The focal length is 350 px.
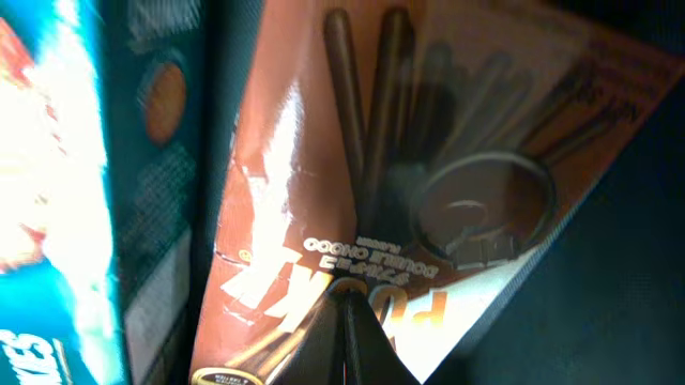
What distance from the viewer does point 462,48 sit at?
0.225ft

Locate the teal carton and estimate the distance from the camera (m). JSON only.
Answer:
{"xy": [96, 182], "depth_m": 0.058}

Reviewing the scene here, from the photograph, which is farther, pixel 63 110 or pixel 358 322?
pixel 358 322

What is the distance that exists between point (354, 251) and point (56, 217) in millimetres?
64

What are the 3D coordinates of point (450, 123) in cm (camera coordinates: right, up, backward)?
(2.4, 1.5, -7.6)

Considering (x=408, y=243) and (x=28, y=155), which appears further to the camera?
(x=408, y=243)

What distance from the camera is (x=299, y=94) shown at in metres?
0.073

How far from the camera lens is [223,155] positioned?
0.095 meters

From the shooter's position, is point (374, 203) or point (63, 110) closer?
point (63, 110)

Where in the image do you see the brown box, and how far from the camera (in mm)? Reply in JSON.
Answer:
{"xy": [428, 160], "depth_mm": 80}

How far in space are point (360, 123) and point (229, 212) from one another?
0.131 feet

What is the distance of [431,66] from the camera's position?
7.0 centimetres

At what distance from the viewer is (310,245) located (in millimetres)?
92

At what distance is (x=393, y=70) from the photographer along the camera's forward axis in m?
0.070

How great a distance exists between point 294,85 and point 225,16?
25mm

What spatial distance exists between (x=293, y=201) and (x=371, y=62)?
1.46 inches

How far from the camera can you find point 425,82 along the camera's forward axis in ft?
0.235

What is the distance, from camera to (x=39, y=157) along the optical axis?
0.056 metres

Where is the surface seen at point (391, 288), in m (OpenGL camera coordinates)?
(0.015, -0.028, -0.099)
